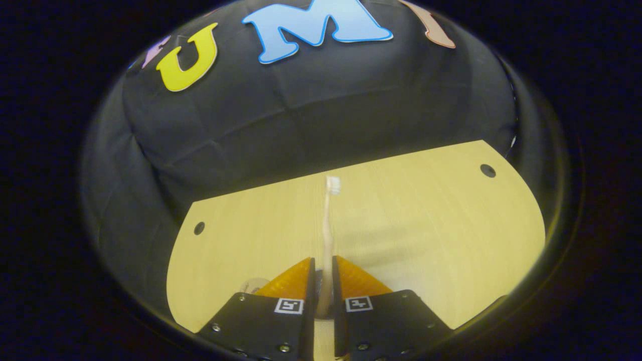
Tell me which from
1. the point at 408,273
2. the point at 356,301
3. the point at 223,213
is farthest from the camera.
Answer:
the point at 223,213

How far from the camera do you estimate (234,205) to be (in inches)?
17.70

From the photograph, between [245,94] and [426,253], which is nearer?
[426,253]

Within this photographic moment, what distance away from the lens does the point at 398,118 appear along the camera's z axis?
405 mm

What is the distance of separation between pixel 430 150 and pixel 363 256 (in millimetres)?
395

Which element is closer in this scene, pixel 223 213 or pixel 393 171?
pixel 393 171

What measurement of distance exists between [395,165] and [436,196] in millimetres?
149

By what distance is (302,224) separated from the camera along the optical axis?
0.338 m

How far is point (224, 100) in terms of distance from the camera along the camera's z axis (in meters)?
0.353

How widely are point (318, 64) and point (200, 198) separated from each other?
0.845 meters

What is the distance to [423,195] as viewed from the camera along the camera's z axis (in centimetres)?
29.8

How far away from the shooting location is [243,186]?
0.631 metres

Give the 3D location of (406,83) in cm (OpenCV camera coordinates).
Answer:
(23.7, -32.0, 31.8)

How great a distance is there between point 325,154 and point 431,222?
0.384 m

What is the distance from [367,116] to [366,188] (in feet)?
0.781

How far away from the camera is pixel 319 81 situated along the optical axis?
1.109 feet

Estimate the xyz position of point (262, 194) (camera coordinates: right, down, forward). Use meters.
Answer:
(-0.177, 0.033, 0.456)

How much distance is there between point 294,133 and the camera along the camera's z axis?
1.514ft

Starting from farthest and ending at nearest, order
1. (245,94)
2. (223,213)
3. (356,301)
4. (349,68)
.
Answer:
(223,213) > (245,94) > (349,68) > (356,301)

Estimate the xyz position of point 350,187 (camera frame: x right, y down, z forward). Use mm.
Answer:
(70, 9, 383)

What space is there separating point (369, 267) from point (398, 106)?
46.5cm

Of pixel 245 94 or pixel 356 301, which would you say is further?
pixel 245 94

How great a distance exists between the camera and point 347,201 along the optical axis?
1.157ft
